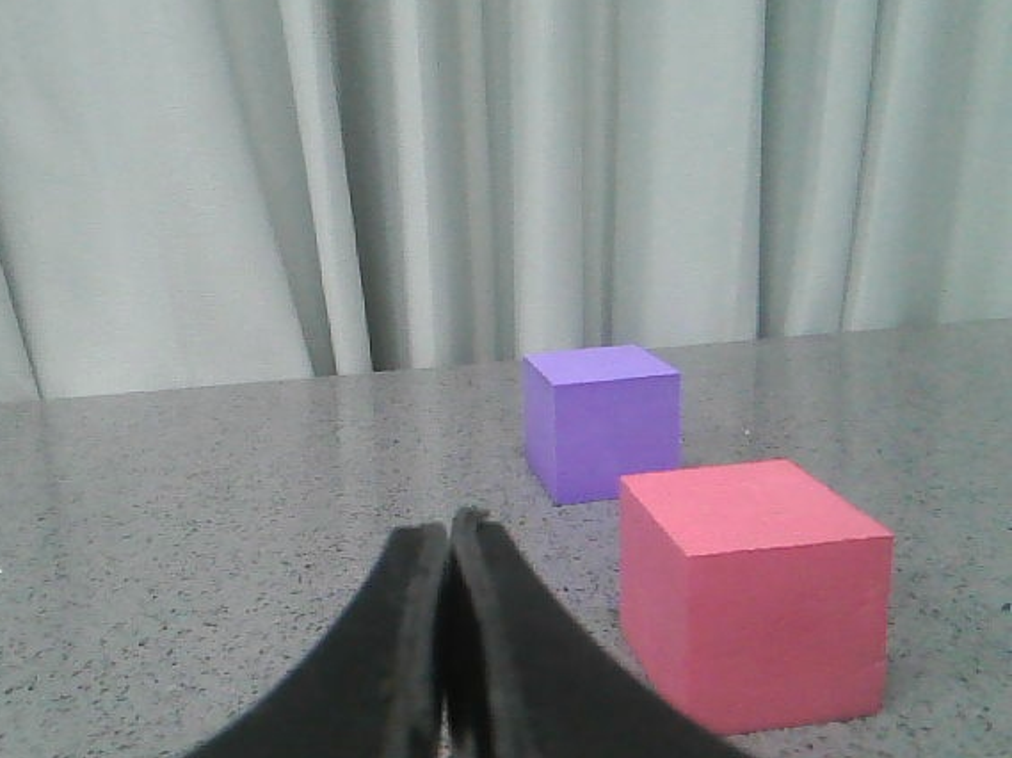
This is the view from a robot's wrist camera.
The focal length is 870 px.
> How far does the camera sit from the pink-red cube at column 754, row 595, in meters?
0.242 meters
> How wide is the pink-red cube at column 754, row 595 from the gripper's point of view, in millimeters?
83 millimeters
